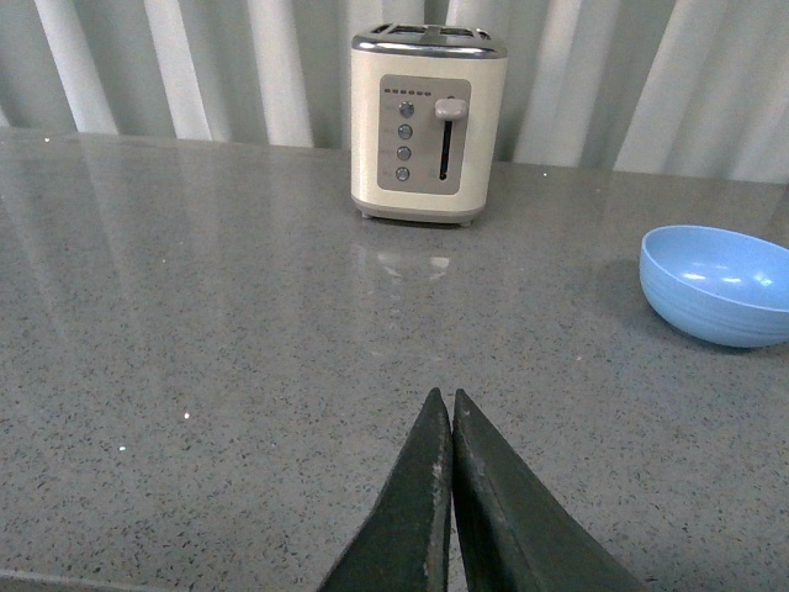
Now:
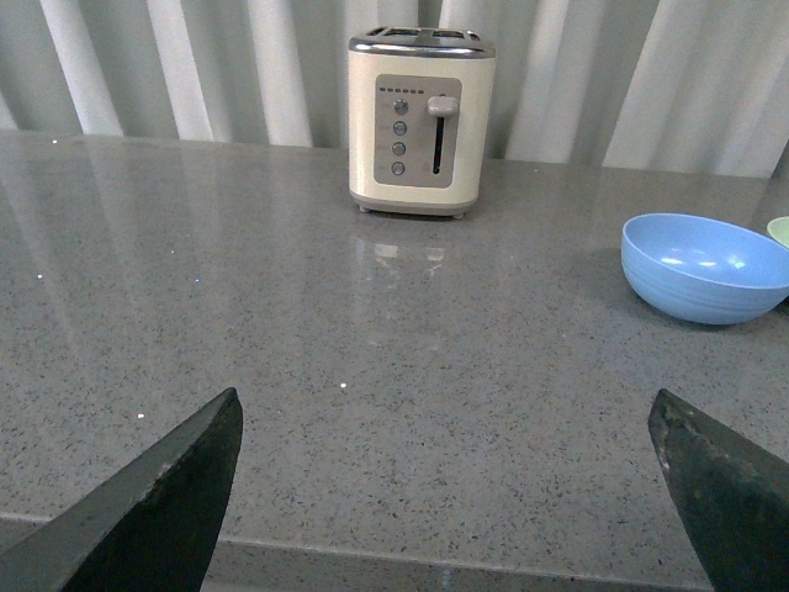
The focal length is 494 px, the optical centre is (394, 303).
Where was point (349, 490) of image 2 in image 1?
[348, 539]
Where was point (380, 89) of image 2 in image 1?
[384, 90]
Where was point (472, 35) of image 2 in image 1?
[482, 33]
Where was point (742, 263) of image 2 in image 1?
[770, 280]
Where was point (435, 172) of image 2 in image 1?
[442, 178]
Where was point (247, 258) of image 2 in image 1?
[242, 268]
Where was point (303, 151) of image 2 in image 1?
[304, 151]
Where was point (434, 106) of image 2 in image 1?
[442, 109]
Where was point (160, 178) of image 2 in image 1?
[155, 180]
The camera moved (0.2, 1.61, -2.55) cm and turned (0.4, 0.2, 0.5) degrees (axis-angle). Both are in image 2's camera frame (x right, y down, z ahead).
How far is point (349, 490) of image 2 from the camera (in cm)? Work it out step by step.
In image 1: (348, 539)
Lens distortion: small
Corrected for the turn = (348, 539) rotated by (-0.4, -0.2, -0.5) degrees = (348, 544)
Shift in y = 544 - 490 = 54 px
Pixels from centre = 544 - 303 = 241 px
Depth = (focal length · move down - pixels from centre · move ahead) / shift = (494 · 1.61 - 241 · (-2.55)) / 54 = (795.34 - (-614.55)) / 54 = 1409.89 / 54 = 26.1 cm
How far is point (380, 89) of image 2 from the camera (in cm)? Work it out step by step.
In image 1: (384, 90)
Lens distortion: small
Corrected for the turn = (384, 90) rotated by (-0.4, -0.2, -0.5) degrees = (380, 94)
Shift in y = 94 - 89 = 5 px, too small to triangulate
Estimated depth ≈ 49.2 cm
